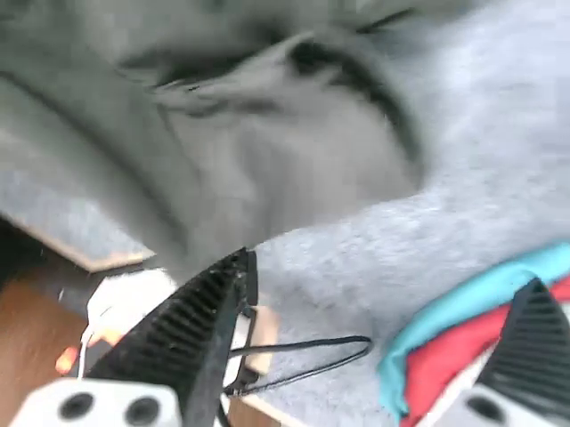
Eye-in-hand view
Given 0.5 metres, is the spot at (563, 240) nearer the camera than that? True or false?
true
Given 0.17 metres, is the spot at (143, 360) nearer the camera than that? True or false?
true
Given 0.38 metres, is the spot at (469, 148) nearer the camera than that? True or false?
true
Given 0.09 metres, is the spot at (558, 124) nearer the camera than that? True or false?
false
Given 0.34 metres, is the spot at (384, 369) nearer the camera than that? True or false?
true
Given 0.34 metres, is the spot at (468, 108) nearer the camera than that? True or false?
true
